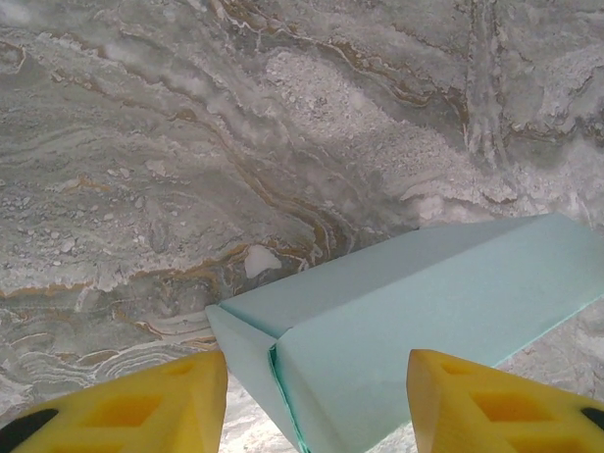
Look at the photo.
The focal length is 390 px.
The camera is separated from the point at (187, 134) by 214 mm.
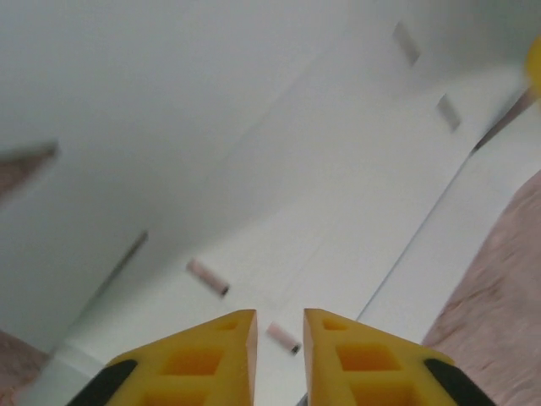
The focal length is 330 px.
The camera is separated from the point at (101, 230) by 112 mm.
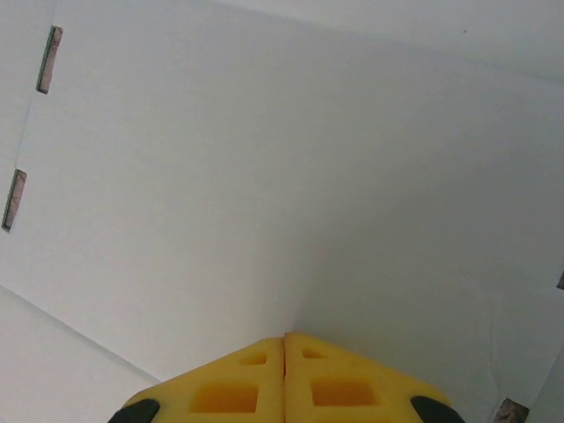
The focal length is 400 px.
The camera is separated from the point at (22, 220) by 125 mm.
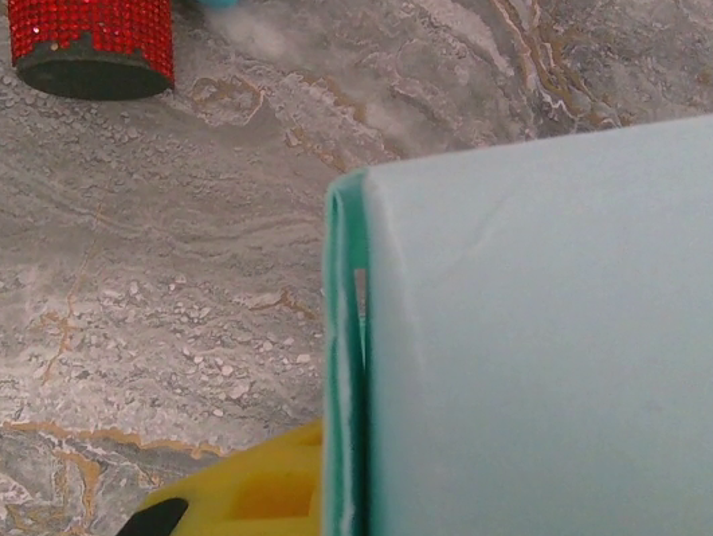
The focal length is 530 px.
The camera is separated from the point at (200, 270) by 167 mm.
